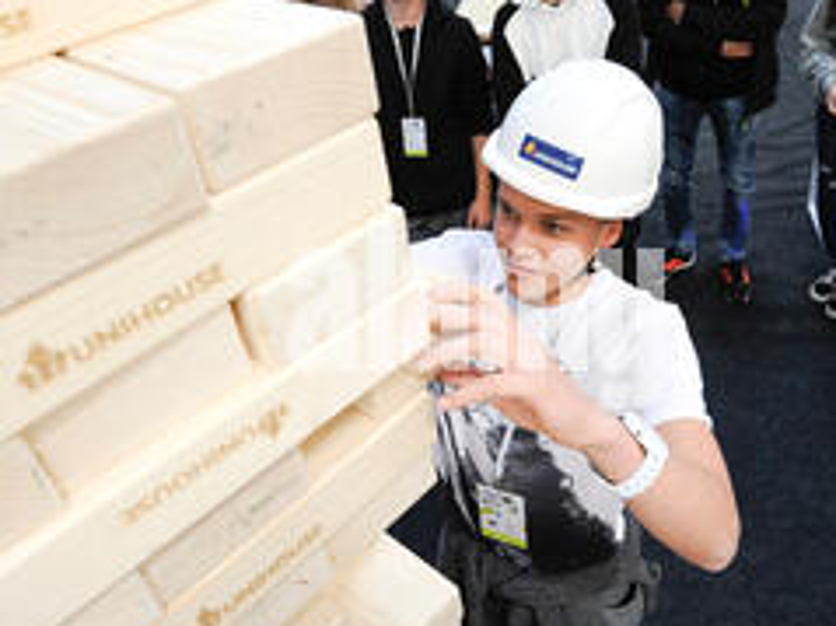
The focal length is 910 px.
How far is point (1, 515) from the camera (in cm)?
78.2
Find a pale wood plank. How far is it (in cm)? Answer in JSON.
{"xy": [120, 519], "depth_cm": 84.1}
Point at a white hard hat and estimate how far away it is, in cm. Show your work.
Pixel: (582, 141)
Edge pixels: (491, 134), (662, 145)
Size in the image = sqrt((662 - 491)**2 + (145 - 134)**2) = 171 px
Real size ~ 24.0 cm
Distance = focal length * real size / size in the image = 910 * 24.0 / 171 = 127.7 cm
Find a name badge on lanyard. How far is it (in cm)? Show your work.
Pixel: (407, 96)
Edge pixels: (390, 19), (418, 155)
Size in the image = sqrt((418 - 390)**2 + (155 - 19)**2) = 139 px
Real size ~ 39.0 cm
Distance = focal length * real size / size in the image = 910 * 39.0 / 139 = 255.3 cm
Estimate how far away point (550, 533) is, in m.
1.49
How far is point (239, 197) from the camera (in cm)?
81.9
